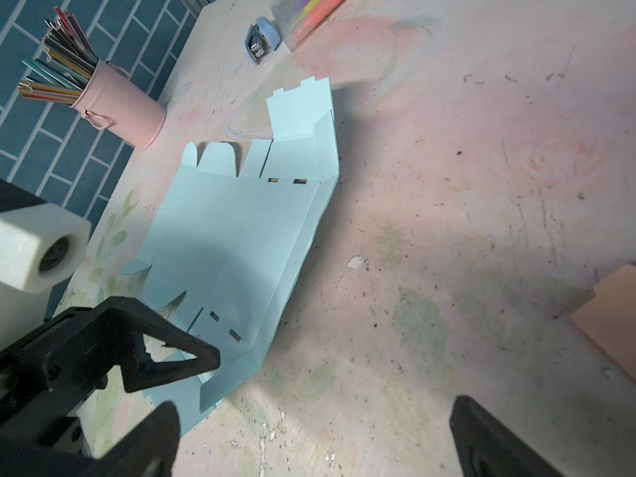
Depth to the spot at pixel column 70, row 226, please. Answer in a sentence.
The scene depth at the spot at pixel column 70, row 226 is 13.0 cm.
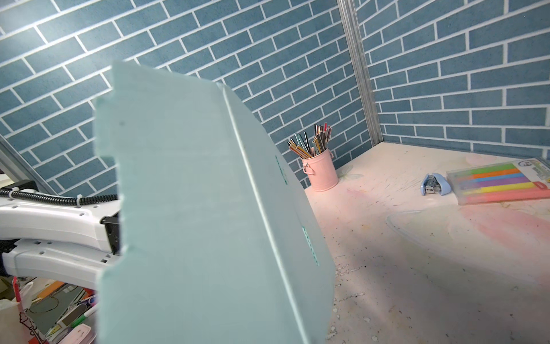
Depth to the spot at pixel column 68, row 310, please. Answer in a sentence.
The scene depth at the spot at pixel column 68, row 310 is 66.5 cm.
